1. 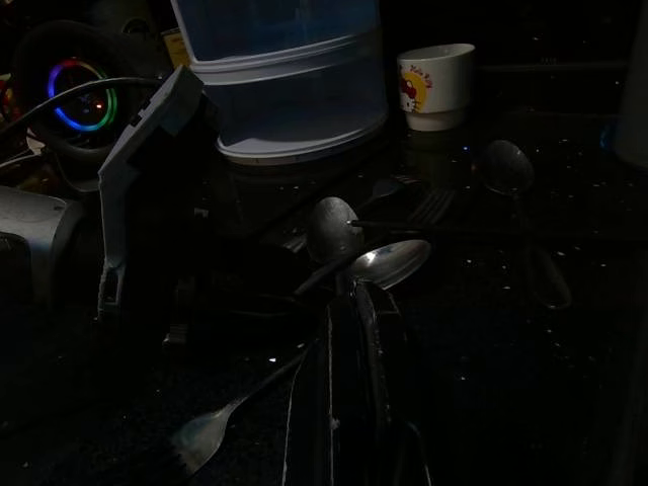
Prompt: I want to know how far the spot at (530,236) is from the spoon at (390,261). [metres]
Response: about 0.105 m

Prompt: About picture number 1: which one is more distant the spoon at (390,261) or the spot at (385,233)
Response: the spot at (385,233)

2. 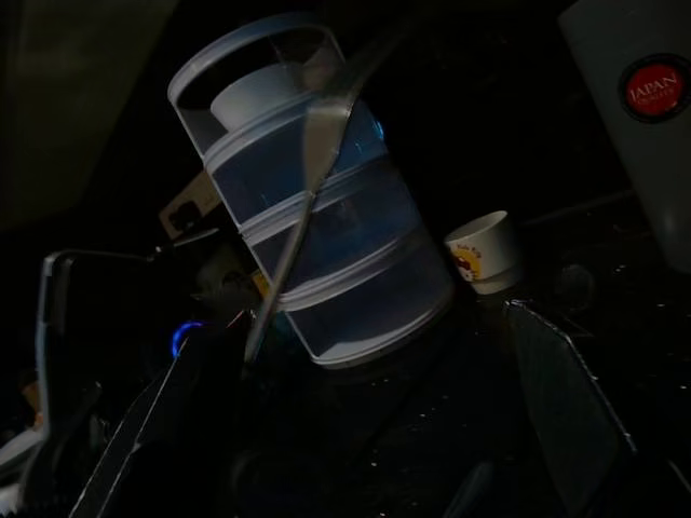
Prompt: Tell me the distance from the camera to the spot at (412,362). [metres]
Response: about 0.471 m

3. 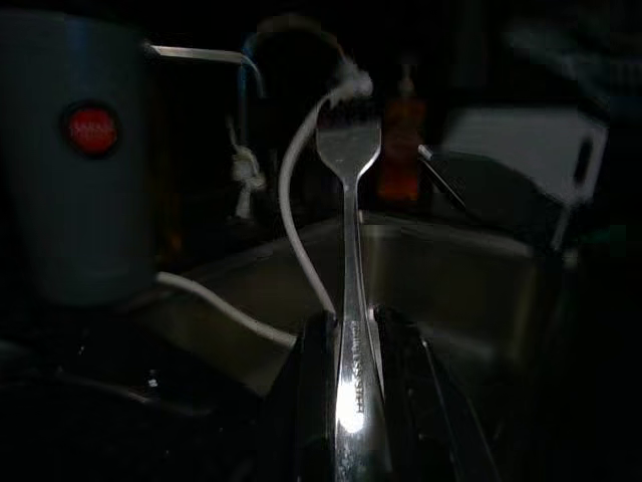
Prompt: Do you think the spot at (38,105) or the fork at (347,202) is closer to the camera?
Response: the fork at (347,202)

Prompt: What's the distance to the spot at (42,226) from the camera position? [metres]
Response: about 0.337 m

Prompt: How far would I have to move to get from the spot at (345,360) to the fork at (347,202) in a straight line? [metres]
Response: about 0.055 m

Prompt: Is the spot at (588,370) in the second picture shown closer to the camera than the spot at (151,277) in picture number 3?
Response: yes

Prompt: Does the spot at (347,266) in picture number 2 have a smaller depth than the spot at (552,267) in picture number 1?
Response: no

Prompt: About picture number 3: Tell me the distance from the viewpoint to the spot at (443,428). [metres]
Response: about 0.067 m

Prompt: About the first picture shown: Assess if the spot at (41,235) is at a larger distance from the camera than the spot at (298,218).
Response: no

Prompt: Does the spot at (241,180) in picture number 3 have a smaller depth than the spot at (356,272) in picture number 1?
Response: no

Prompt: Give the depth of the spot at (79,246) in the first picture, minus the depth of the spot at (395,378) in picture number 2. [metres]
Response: -0.261 m

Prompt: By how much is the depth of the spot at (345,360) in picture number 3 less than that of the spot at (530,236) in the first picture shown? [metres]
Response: 0.185 m

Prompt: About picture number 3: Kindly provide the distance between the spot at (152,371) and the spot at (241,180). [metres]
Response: about 0.342 m

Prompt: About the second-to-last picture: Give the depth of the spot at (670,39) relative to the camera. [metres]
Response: about 0.293 m

